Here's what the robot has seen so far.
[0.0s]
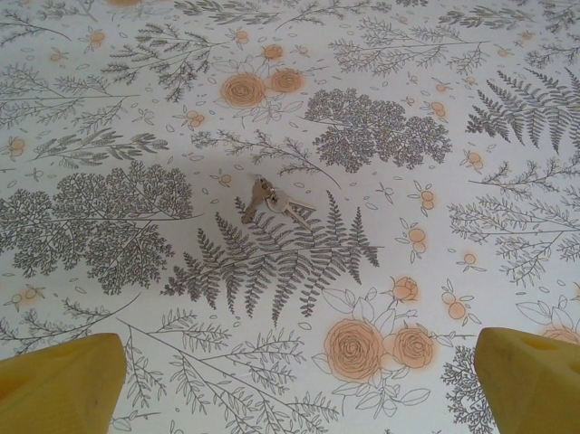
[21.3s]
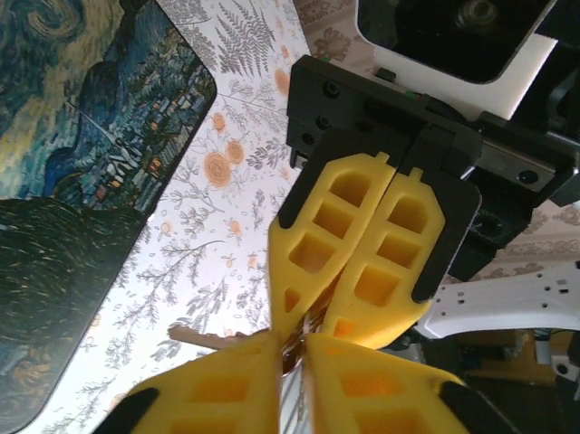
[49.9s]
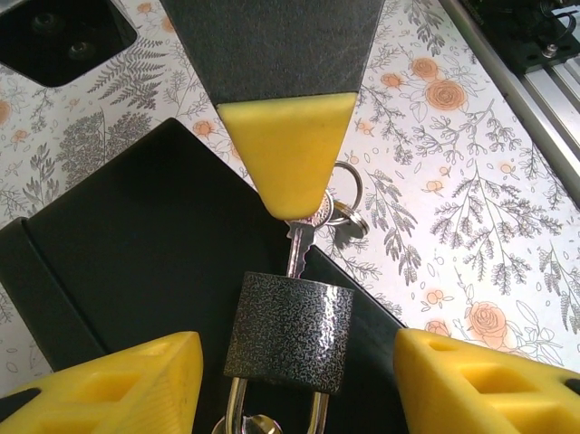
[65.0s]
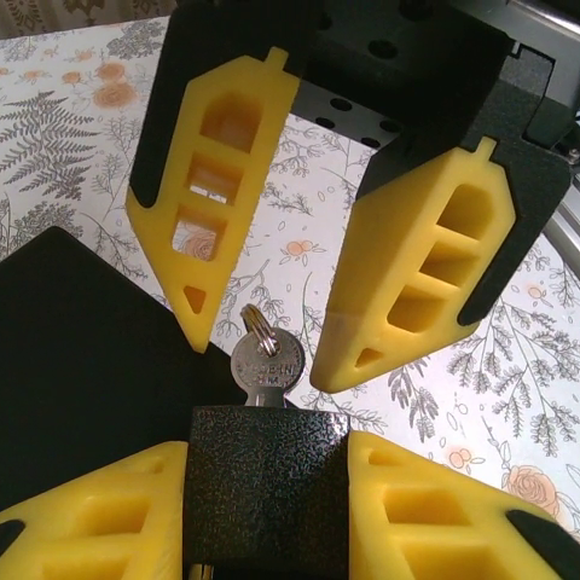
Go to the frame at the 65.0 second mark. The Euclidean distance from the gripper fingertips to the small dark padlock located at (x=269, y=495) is 1.1 centimetres.
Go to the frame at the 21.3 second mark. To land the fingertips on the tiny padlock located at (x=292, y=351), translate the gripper 0.2 centimetres left, 0.4 centimetres down and 0.2 centimetres forward.
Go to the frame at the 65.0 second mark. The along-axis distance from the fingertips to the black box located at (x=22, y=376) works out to 2.3 centimetres.
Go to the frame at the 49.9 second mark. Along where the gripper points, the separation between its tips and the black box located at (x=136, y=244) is 3.8 centimetres.
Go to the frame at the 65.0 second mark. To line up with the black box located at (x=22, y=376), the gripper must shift left.
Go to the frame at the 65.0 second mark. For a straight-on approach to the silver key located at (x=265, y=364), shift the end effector 0.1 centimetres right and 1.3 centimetres up.
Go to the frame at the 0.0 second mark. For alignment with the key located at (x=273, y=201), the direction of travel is left.
